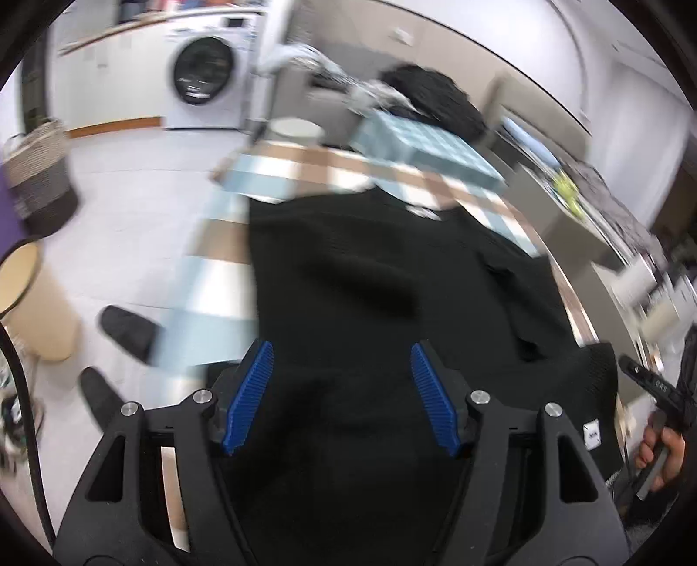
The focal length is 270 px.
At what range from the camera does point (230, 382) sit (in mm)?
79

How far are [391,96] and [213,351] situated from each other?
5.669 feet

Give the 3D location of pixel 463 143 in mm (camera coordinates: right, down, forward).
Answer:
(803, -850, 1492)

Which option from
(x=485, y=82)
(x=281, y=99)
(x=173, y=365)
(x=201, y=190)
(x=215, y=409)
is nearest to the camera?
(x=215, y=409)

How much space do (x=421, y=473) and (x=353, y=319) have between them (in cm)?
14.5

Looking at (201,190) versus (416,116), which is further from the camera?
(416,116)

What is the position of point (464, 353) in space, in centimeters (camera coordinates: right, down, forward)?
(12.5, 8.3, 24.5)

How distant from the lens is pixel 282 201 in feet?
1.115

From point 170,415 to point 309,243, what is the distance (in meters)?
0.237

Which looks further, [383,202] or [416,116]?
[416,116]

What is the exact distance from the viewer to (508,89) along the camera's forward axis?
2.037 metres

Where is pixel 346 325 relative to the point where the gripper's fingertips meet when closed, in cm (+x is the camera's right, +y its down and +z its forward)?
(0.5, 1.2, 10.2)

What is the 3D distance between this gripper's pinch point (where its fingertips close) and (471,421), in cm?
7.8

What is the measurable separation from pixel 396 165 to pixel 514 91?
3000 millimetres

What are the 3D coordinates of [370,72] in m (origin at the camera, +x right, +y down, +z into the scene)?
(0.252, -1.710, 1.834)

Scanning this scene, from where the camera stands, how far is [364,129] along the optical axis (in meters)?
1.506

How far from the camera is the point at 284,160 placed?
43.2 centimetres

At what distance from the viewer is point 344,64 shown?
69.09 inches

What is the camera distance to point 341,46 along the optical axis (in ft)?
5.420

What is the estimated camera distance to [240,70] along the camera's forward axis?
1.323 metres

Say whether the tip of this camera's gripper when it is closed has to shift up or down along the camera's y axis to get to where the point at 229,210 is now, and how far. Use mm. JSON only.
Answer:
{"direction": "up", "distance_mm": 112}

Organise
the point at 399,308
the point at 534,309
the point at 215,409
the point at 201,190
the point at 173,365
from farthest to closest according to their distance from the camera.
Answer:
1. the point at 201,190
2. the point at 534,309
3. the point at 399,308
4. the point at 173,365
5. the point at 215,409

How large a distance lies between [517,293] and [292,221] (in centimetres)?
33.0

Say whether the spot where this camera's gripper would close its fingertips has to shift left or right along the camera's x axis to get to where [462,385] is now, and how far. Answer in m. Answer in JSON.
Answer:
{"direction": "right", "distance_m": 0.041}

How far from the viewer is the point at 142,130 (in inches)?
57.26

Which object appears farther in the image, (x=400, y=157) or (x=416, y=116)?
(x=416, y=116)

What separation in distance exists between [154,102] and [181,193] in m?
1.067
